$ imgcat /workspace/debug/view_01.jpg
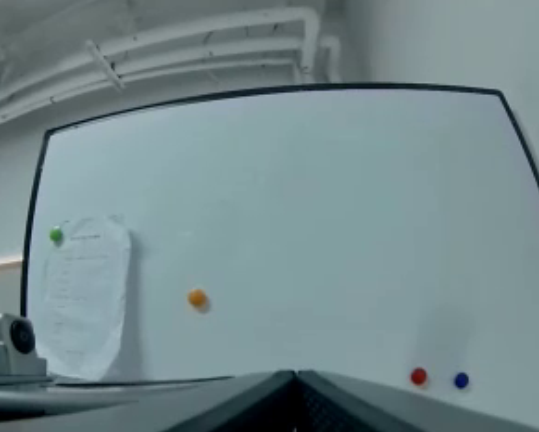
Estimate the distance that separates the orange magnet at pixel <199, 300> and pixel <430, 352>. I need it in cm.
Best guess: 41.1 cm.
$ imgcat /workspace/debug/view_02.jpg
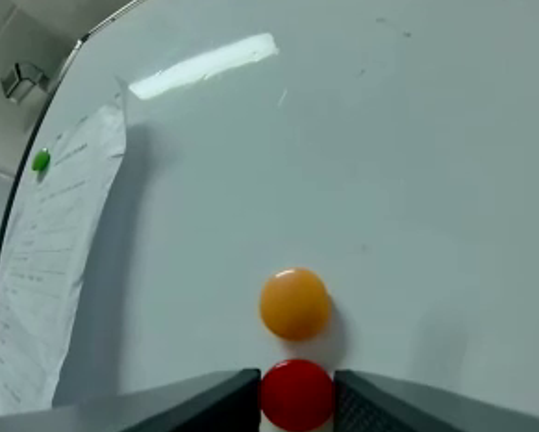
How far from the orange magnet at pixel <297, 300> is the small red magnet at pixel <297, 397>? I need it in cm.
Approximately 4.0 cm.
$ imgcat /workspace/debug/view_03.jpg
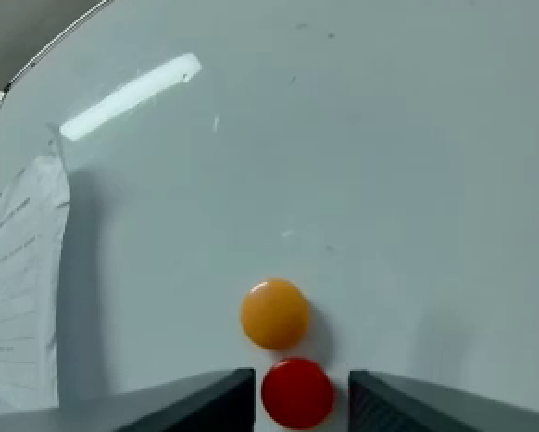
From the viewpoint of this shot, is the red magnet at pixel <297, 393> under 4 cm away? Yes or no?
No.
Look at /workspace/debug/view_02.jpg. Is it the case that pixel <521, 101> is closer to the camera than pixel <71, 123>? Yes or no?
Yes.
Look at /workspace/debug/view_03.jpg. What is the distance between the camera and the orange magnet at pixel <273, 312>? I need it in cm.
It's roughly 10.6 cm from the lens.
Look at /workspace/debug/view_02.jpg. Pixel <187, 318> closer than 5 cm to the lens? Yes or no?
No.
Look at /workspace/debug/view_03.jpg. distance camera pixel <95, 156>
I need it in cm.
19.1 cm, roughly.
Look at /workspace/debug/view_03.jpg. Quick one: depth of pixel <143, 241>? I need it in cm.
Roughly 15.1 cm.
